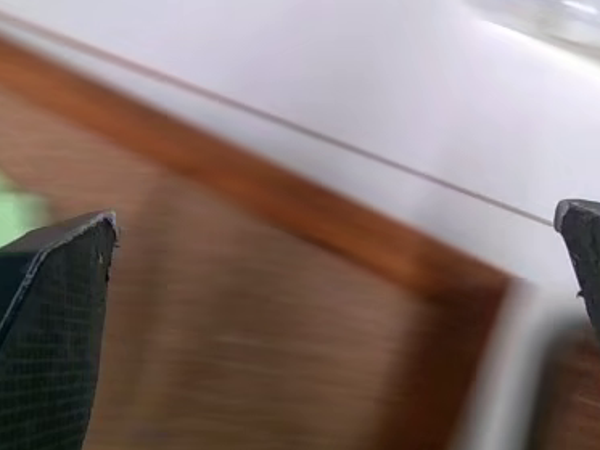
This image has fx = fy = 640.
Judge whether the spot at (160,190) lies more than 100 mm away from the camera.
yes
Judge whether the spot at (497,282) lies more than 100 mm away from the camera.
yes
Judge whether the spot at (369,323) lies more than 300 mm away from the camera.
no
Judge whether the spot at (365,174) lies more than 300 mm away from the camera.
no
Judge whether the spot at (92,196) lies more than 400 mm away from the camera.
no
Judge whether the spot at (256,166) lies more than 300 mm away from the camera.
no
